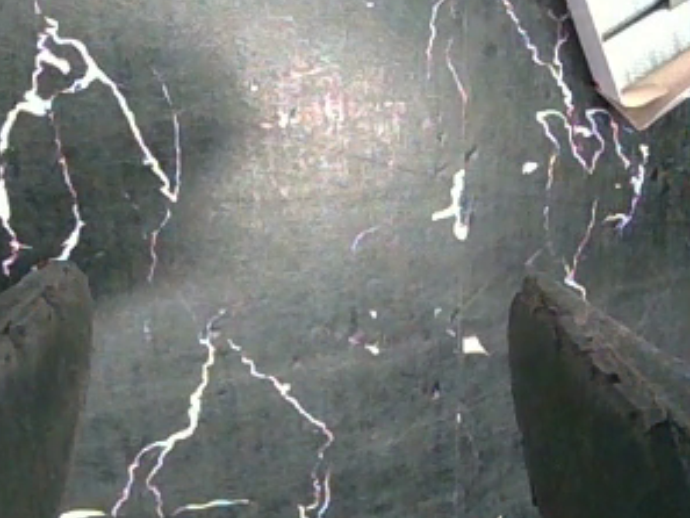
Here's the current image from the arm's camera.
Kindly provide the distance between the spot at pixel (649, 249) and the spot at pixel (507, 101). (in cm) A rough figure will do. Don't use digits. six centimetres
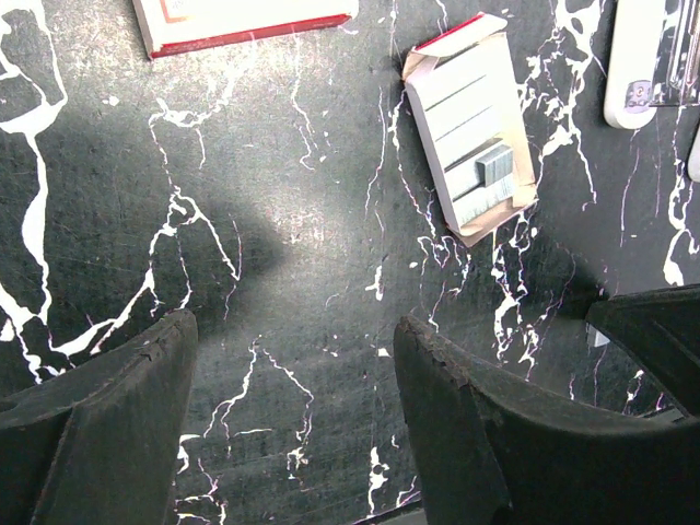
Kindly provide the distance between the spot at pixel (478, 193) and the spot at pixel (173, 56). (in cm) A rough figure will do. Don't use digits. fourteen centimetres
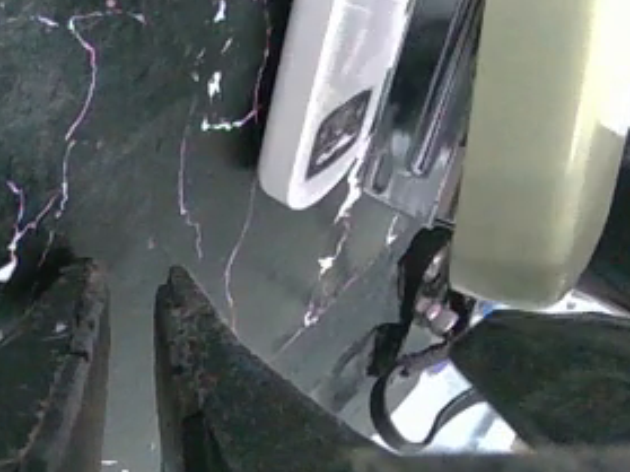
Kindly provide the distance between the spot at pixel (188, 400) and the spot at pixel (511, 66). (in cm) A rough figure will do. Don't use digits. seven centimetres
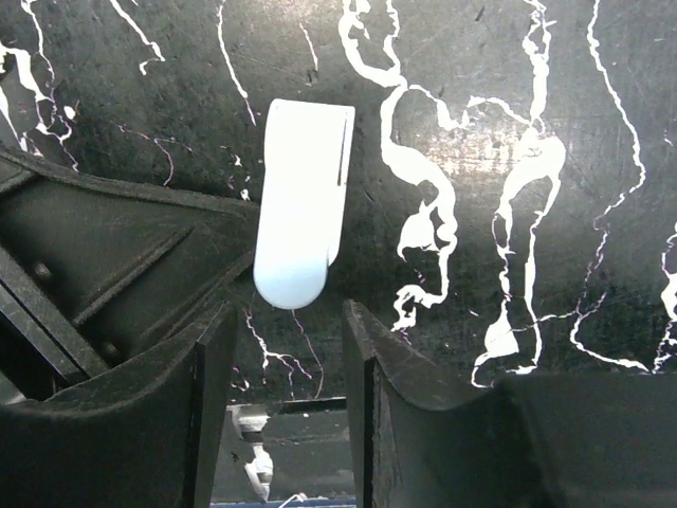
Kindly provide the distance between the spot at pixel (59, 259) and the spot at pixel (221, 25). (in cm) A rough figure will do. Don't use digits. nine centimetres
